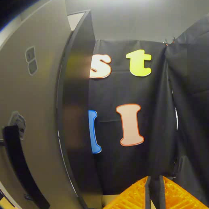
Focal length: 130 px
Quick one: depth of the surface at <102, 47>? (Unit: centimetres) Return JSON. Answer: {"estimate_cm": 97.9}
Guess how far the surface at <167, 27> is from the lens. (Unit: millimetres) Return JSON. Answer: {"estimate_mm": 1028}
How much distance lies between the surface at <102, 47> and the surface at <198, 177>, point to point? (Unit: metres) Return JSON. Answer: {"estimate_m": 1.294}
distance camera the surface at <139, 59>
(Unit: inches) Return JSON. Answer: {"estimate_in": 37.7}
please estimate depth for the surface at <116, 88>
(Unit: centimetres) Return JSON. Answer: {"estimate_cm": 90.3}
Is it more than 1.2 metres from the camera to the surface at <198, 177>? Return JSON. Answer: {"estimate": false}
